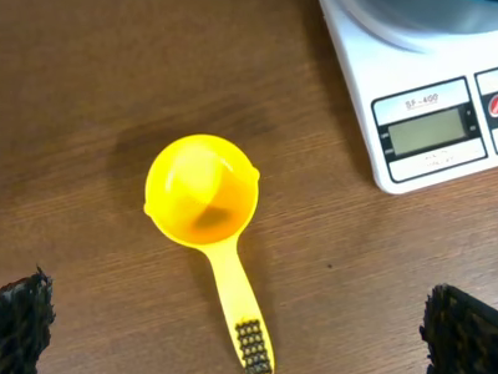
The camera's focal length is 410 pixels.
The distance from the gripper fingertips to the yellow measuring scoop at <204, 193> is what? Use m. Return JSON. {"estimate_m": 0.168}
